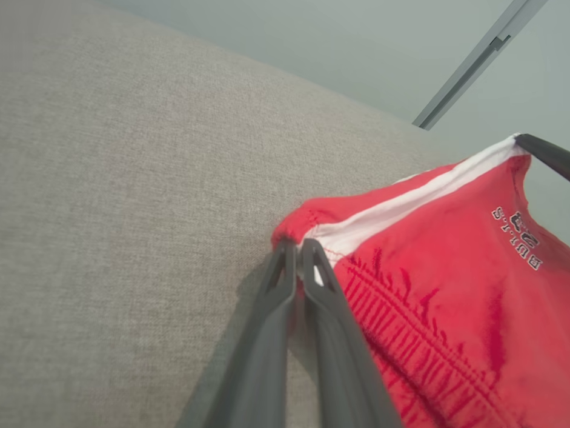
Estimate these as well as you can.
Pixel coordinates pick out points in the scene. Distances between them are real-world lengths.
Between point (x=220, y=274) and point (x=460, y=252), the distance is 0.16 m.
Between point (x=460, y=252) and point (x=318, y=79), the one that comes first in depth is point (x=460, y=252).
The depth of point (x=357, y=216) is 0.16 m.
